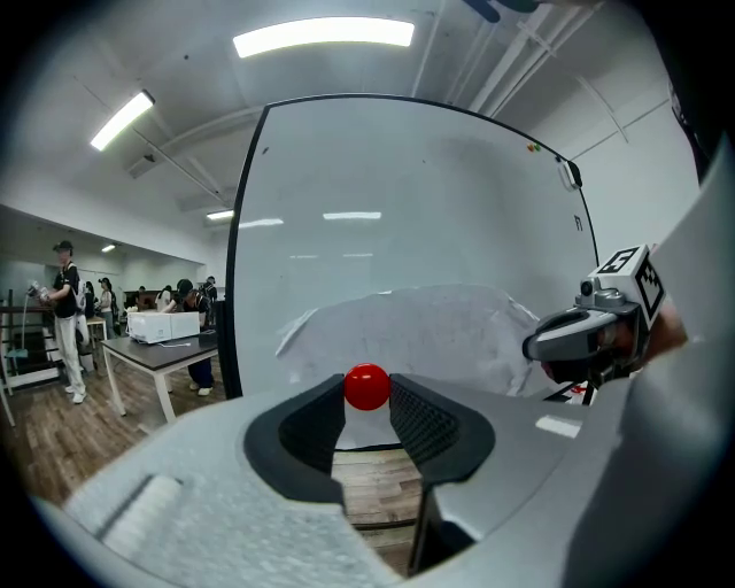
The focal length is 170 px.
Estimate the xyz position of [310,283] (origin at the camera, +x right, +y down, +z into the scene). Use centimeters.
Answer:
(-10.7, -1.7, 31.4)

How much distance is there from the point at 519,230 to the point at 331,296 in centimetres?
47.7

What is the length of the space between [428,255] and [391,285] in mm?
95

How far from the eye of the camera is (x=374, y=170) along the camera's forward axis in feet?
1.077

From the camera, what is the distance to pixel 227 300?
0.306 metres

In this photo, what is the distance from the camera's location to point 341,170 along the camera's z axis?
1.068 ft

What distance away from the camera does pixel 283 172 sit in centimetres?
32.1

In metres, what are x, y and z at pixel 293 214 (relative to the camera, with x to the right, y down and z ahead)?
(-0.150, -0.158, 0.318)

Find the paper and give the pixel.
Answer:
[402, 334]

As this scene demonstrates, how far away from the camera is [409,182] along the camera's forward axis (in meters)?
0.330

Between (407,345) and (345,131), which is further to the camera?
(345,131)

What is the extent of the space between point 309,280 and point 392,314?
0.163 meters

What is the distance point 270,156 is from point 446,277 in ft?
1.599

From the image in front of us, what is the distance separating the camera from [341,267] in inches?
12.47

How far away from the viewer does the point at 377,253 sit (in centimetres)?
32.0

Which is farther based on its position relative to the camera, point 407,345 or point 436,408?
point 407,345

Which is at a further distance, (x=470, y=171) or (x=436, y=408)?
(x=470, y=171)

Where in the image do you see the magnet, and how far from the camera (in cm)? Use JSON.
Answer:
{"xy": [365, 387], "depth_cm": 9.9}

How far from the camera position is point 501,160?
1.144 ft
